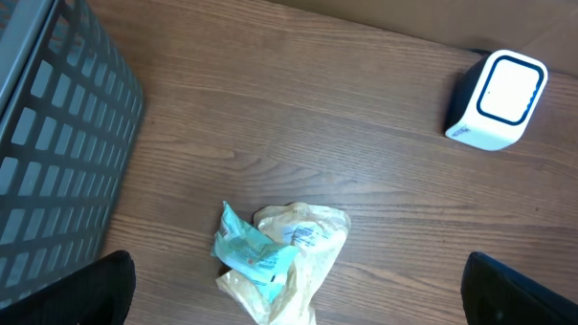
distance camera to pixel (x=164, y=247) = 438 mm.
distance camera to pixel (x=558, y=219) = 475 mm.
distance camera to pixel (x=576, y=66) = 488 mm.
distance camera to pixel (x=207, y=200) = 451 mm.
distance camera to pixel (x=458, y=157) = 480 mm.
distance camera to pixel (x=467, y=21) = 450 mm.
